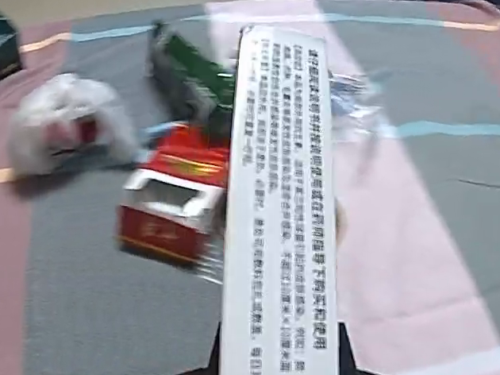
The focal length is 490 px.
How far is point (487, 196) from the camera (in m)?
0.359
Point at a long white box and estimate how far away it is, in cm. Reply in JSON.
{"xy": [280, 326], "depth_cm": 9.0}
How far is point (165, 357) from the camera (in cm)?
25.5
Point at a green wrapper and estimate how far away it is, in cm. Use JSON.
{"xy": [189, 80], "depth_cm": 34.1}
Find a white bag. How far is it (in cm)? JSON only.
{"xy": [70, 124], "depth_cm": 31.6}
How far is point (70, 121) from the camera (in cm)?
31.5
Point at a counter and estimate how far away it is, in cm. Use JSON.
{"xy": [498, 215], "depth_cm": 34.6}
